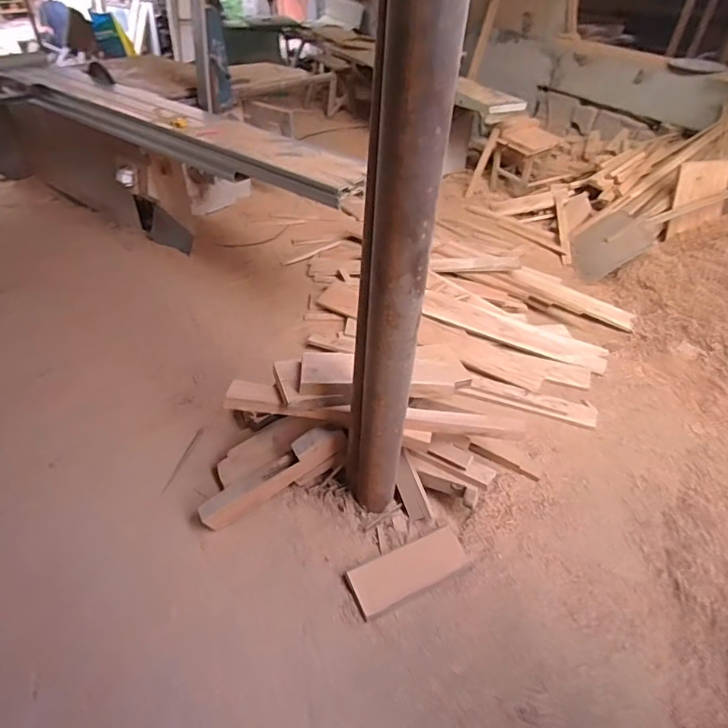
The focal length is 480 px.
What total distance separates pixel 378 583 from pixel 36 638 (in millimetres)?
1015

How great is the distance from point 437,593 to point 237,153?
196.5 cm

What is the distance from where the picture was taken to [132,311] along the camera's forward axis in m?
2.683

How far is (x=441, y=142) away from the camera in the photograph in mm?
909

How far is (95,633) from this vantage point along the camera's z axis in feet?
4.780

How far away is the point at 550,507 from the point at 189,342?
1.826 m

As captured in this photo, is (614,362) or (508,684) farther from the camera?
(614,362)

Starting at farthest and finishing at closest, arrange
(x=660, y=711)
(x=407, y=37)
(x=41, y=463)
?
1. (x=41, y=463)
2. (x=660, y=711)
3. (x=407, y=37)

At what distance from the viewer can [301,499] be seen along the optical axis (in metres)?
1.780

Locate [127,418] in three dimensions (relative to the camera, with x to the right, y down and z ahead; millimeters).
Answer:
(-1012, 233, 2075)

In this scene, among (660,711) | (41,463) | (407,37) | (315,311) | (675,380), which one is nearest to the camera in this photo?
(407,37)

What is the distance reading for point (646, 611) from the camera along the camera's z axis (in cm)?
152.5

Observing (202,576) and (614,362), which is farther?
(614,362)

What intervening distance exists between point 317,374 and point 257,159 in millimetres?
1081

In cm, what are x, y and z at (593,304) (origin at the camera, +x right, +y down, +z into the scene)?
(124.0, -32.3, 261.7)

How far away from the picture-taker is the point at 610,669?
1.393 meters

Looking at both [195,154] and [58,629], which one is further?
[195,154]

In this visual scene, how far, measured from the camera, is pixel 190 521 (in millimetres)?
1679

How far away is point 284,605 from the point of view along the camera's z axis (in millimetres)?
1519

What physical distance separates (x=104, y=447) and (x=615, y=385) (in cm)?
226.6

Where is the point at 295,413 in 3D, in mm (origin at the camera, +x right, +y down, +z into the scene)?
(-227, 166, 1612)

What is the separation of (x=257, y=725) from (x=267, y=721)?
0.094ft

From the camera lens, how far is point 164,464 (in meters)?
1.872
